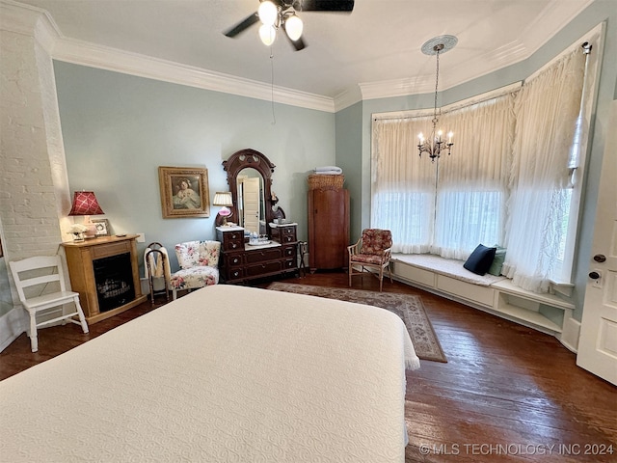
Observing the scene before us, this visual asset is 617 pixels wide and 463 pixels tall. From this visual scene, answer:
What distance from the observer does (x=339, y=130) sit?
4.68 meters

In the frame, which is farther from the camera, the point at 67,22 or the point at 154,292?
the point at 154,292

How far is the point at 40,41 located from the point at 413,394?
188 inches

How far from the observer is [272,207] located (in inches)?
168

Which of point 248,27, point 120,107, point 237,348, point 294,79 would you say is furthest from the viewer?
point 294,79

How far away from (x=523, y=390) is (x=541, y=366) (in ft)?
1.42

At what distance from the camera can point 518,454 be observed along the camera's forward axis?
1.35 m

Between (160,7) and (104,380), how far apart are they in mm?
3102

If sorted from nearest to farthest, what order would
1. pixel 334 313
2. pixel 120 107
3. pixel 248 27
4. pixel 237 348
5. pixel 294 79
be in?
pixel 237 348 < pixel 334 313 < pixel 248 27 < pixel 120 107 < pixel 294 79

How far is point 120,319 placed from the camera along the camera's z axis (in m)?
2.87

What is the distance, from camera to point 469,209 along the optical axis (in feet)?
11.5

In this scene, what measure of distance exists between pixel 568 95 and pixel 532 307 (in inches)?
83.5

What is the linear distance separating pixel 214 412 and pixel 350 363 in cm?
53

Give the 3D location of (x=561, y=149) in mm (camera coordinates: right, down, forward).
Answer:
(2341, -754, 2270)

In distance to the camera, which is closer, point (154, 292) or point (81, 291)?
point (81, 291)

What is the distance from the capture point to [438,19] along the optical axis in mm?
2527

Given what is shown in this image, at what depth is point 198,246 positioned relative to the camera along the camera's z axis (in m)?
3.46

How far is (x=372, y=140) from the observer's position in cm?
416

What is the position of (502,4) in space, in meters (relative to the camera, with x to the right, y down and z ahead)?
(1.83, -2.14, 2.31)

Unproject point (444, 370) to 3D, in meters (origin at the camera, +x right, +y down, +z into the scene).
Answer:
(1.10, 1.12, 1.98)

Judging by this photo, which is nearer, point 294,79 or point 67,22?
point 67,22

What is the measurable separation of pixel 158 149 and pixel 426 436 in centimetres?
408

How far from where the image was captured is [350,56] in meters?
3.18
